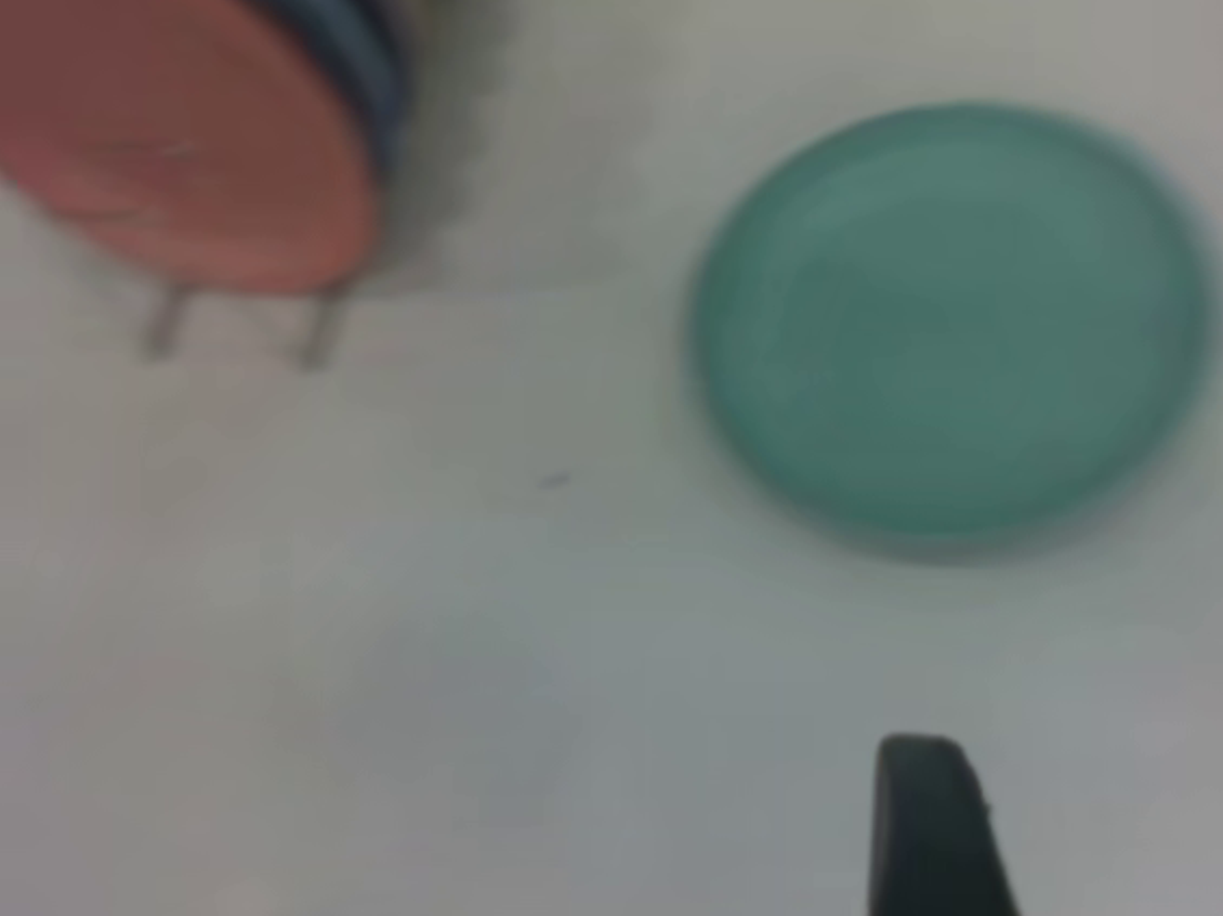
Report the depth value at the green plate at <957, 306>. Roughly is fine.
20 in
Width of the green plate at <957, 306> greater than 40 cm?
No
